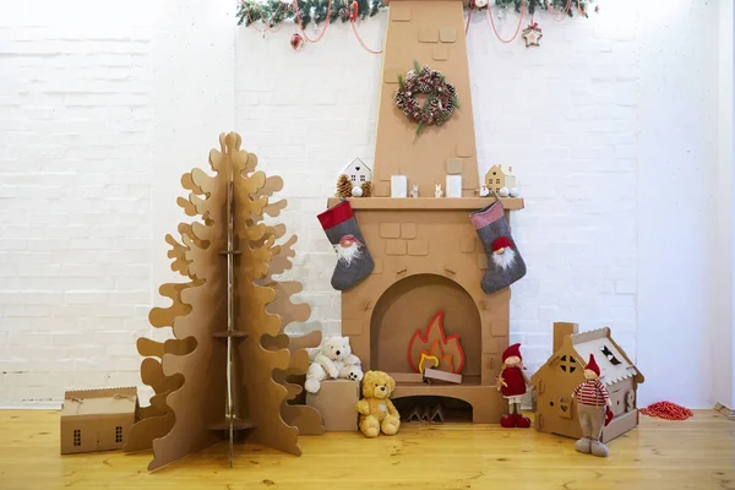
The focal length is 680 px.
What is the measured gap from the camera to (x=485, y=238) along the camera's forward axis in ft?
11.7

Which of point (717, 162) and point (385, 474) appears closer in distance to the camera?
point (385, 474)

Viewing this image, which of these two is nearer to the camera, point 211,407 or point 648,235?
point 211,407

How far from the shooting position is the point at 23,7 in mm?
3959

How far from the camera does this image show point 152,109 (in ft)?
13.0

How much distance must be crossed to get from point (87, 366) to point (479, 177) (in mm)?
2508

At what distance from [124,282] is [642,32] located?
10.9ft

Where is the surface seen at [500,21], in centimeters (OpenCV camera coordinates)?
(77, -129, 394)

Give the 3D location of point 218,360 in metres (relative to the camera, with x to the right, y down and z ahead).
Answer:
(-0.70, 0.55, 3.23)

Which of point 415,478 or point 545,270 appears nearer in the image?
point 415,478

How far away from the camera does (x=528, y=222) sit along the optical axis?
13.0ft

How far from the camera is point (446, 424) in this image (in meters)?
3.61

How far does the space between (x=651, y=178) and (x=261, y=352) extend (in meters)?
2.44

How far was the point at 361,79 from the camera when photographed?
394 cm

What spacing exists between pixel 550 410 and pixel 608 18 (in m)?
2.24

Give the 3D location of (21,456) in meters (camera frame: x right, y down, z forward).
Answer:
(-1.57, 0.96, 3.10)

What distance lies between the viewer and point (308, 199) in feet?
13.0

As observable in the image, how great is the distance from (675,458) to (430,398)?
1.31 meters

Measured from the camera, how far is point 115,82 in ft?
13.0

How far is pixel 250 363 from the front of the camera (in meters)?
3.21

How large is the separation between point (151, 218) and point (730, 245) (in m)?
3.29
